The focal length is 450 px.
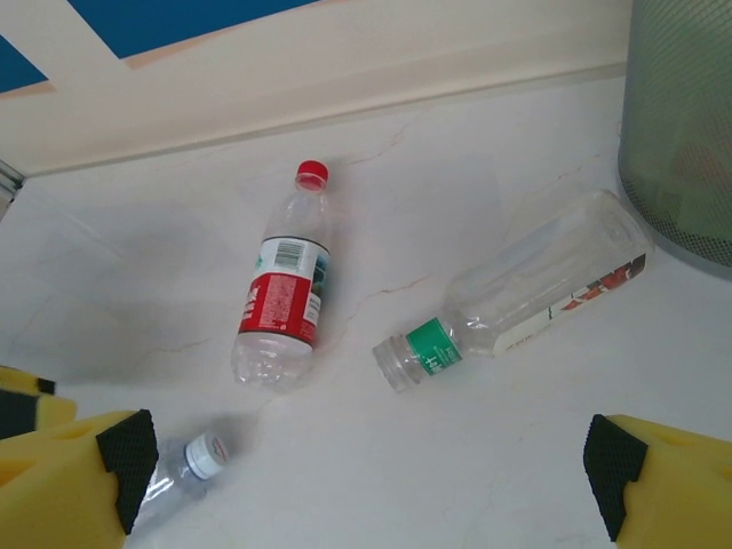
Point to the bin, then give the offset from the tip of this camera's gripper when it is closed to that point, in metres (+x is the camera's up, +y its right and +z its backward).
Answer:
[686,137], offset (0.112, 0.185, -0.162)

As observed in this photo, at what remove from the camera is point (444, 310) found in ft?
1.07

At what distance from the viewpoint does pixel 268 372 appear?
1.152 ft

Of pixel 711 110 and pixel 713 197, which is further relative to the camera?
pixel 713 197

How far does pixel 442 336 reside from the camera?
1.042 feet

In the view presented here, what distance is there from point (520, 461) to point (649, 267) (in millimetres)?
177

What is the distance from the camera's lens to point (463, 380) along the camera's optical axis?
34.4 centimetres

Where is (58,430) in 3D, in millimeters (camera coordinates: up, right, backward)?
(-28, -56, -81)

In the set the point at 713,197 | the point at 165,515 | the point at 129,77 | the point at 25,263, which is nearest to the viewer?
the point at 713,197

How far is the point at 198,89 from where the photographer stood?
1.846 feet

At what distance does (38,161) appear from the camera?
74.0cm

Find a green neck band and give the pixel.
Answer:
[434, 347]

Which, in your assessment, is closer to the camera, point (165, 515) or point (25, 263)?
point (165, 515)

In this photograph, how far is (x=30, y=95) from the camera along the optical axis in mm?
610

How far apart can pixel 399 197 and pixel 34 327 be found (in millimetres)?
470

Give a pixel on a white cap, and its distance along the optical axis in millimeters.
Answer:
(197, 458), 354 millimeters

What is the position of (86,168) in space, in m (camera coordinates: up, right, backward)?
(0.166, -0.434, -0.697)

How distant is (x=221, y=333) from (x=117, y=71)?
37.0cm

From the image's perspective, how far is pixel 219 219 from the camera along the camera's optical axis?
528mm

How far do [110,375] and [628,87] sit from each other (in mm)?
530
